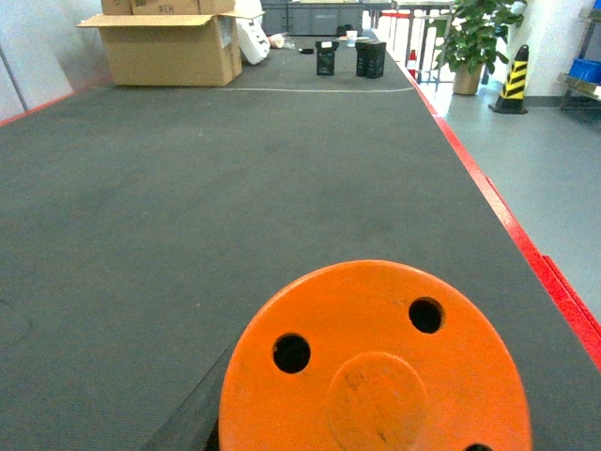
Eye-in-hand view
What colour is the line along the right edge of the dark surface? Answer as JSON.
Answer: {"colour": "red"}
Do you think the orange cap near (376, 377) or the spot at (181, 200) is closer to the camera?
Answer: The orange cap near (376, 377), I think.
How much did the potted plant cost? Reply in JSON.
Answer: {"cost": null, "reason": "can't tell from the photo"}
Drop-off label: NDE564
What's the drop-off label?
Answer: The drop-off label is NDE564.
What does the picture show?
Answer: A round orange part with dark holes is in front of a dark grey surface, with cardboard boxes, a plant and a black-and-yellow striped post in the background.
